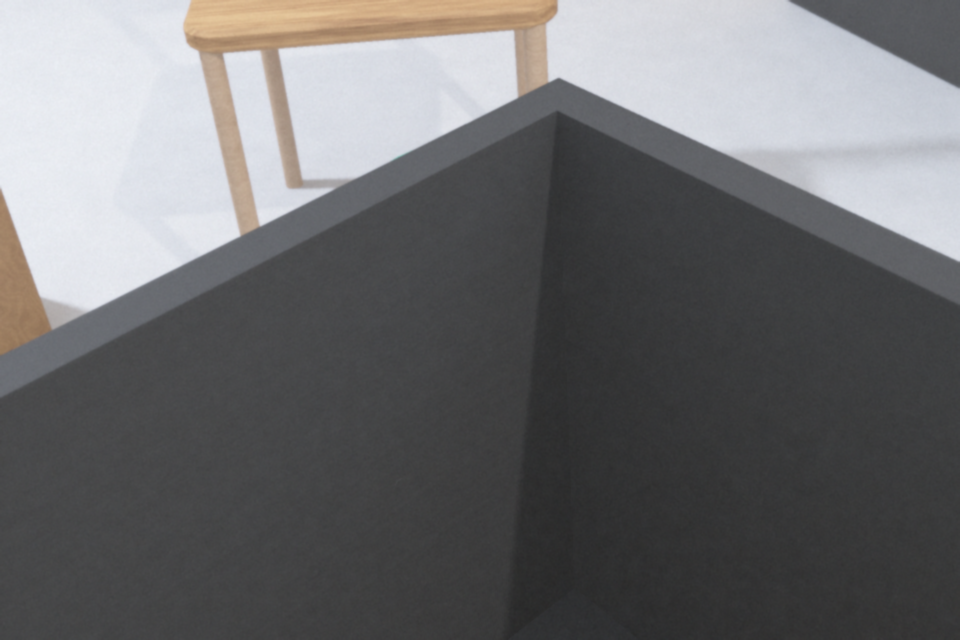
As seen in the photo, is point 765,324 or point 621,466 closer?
point 765,324

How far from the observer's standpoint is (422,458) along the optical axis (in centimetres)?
31.6

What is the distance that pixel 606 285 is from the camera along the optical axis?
1.014 ft

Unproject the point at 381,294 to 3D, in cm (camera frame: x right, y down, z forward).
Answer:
(-2.1, -0.6, 28.1)

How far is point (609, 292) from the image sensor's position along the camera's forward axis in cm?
30.9

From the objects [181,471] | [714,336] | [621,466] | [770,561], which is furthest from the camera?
[621,466]

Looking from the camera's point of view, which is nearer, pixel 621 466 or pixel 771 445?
pixel 771 445

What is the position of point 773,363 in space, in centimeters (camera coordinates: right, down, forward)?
(6.3, 0.9, 27.5)

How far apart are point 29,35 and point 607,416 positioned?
2502 mm

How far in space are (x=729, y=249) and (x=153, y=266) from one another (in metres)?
1.74

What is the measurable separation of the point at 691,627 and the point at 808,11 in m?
2.24

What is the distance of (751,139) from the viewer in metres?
2.08

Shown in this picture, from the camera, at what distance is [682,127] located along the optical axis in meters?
2.12

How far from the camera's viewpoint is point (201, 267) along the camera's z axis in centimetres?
25.4

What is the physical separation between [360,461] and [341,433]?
1.2 cm

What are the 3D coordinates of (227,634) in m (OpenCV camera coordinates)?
(-0.058, 0.072, 0.297)

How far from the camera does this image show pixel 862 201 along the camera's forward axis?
6.303 ft

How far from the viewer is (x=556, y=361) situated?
336 millimetres

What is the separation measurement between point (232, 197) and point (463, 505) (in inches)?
52.65

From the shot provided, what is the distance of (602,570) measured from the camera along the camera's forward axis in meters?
0.38

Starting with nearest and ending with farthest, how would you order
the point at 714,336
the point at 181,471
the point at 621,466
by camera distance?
the point at 181,471, the point at 714,336, the point at 621,466

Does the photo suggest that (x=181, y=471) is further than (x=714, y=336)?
No

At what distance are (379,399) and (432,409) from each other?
0.02 metres
